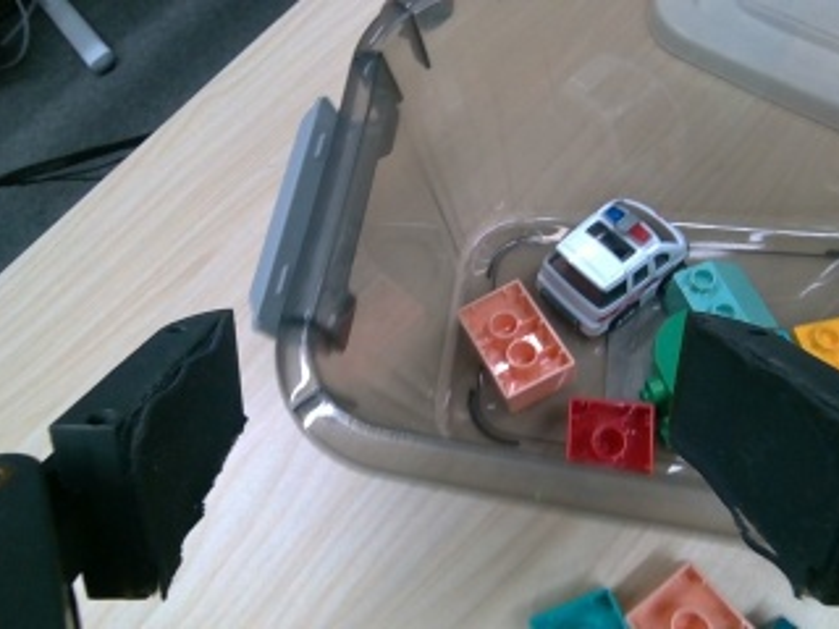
width (the car) = 57 mm
3D dist the small teal plastic building brick at column 709, row 289 to the car at column 609, row 266 = 39 mm
measured depth of the small teal plastic building brick at column 709, row 289 = 223 mm
